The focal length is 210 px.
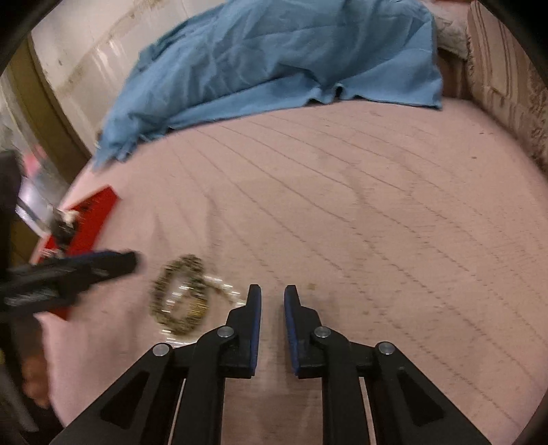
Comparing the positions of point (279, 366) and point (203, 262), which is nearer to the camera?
point (279, 366)

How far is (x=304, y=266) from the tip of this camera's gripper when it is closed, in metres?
0.034

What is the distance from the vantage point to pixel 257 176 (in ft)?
0.746

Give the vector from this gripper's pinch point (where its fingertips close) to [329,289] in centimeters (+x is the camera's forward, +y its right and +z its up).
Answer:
(0.4, 3.8, 0.1)

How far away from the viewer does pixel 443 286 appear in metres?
0.106

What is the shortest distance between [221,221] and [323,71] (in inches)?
14.75

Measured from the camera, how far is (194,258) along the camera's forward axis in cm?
17.9

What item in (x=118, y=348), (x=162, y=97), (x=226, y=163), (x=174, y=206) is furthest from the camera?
(x=162, y=97)

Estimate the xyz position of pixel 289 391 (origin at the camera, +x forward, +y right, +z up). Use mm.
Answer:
(98, 11, -91)

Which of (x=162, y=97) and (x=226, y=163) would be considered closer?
(x=226, y=163)

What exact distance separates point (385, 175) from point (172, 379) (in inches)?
8.73

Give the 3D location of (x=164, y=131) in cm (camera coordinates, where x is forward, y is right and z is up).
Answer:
(45.6, -28.1, 27.9)

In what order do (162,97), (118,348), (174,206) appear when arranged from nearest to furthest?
(118,348)
(174,206)
(162,97)

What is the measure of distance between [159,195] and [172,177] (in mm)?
38

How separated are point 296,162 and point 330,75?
28.5 cm

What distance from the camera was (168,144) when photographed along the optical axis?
0.389 m

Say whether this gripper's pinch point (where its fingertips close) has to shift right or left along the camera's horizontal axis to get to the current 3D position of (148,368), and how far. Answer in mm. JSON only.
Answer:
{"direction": "left", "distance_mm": 40}

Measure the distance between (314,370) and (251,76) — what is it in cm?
48.0

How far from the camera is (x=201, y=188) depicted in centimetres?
24.3

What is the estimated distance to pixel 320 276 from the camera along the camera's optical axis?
14.1 cm

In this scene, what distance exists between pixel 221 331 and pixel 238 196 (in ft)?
0.532

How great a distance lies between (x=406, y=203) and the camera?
0.506 ft

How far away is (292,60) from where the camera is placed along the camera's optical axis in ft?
0.990

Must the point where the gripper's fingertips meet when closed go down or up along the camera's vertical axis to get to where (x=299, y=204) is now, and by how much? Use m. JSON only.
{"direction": "up", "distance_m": 0.065}

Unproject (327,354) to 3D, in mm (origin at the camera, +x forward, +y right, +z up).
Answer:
(63, 20, -41)

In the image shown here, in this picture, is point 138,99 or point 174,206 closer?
point 174,206

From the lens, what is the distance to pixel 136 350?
0.439ft
